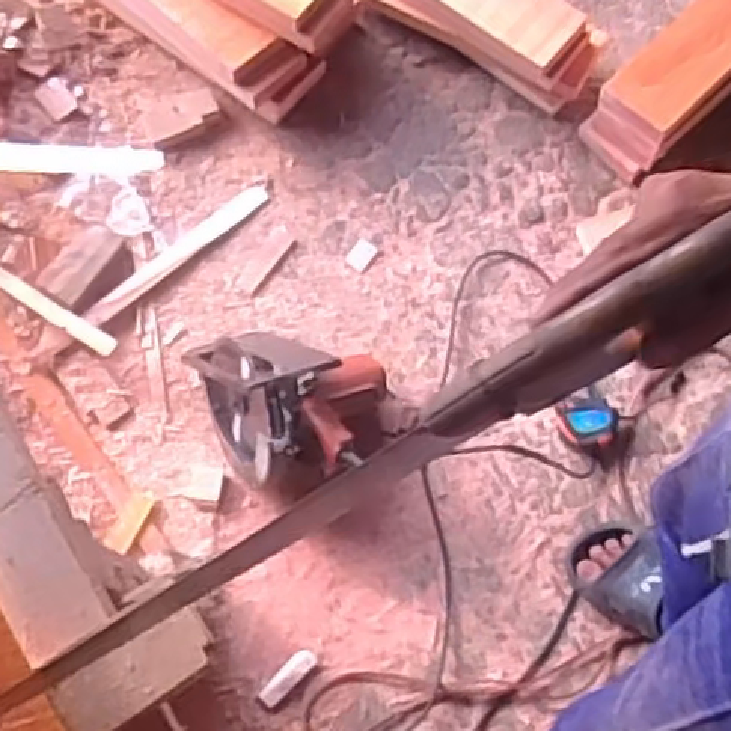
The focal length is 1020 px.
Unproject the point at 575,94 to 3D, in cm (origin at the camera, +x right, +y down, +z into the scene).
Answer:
(31.3, -40.6, 151.0)

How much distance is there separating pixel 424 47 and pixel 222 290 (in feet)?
1.638

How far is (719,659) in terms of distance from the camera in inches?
24.40

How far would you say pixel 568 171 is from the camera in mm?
1529

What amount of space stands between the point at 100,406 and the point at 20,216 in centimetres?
30.0

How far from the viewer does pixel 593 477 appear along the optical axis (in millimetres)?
1384

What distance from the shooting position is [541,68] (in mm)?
1445

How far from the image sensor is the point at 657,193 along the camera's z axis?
43.7 cm

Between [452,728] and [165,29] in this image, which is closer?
[452,728]

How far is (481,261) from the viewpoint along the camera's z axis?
148.2 centimetres

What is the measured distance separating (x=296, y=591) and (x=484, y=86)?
2.647 feet

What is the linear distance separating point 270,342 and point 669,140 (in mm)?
625

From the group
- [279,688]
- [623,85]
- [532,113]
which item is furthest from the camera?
[532,113]

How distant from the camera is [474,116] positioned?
155.1cm

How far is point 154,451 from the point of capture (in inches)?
54.75

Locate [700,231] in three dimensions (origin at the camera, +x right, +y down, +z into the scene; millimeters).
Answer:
(142, -57, 428)

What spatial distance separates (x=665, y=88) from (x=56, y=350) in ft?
3.005

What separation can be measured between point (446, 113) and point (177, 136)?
1.335 feet

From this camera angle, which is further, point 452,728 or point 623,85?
point 623,85

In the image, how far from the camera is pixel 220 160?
5.004ft

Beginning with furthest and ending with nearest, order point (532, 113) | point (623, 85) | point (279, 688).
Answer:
point (532, 113) > point (623, 85) > point (279, 688)

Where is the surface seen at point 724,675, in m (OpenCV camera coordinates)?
(0.218, 0.188, 0.614)

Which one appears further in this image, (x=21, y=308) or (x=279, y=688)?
(x=21, y=308)
